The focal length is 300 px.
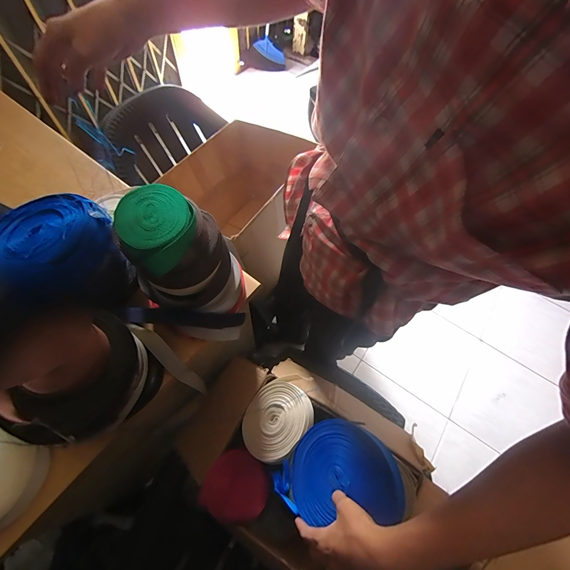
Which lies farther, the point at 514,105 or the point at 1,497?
the point at 1,497

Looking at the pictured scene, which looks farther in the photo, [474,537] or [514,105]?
[474,537]

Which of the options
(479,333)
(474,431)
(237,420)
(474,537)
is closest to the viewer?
(474,537)

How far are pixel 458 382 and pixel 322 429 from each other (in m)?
1.05

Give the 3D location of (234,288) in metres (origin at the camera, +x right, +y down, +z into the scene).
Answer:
(-0.086, 0.006, 0.510)

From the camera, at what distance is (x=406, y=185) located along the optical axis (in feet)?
0.78

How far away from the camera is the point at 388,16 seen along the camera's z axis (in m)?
0.20

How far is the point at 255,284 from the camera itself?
60.1 centimetres

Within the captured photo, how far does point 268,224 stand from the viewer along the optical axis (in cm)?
82.9

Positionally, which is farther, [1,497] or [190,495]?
[190,495]

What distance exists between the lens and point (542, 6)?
4.80 inches

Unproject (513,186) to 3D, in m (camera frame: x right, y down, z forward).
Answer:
(0.130, -0.057, 0.172)

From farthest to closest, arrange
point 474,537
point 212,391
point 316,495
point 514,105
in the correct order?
point 212,391 → point 316,495 → point 474,537 → point 514,105

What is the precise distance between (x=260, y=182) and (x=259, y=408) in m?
0.91

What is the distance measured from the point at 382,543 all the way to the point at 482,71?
0.40 m

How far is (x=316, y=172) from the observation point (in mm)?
373

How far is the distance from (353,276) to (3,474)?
0.55m

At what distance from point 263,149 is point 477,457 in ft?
4.61

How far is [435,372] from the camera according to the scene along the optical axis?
1331 millimetres

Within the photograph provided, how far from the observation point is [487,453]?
1099mm

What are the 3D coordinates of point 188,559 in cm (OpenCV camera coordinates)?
(-18.6, 52.7, 57.7)

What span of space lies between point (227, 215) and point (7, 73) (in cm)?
96.1

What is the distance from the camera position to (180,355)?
526 millimetres
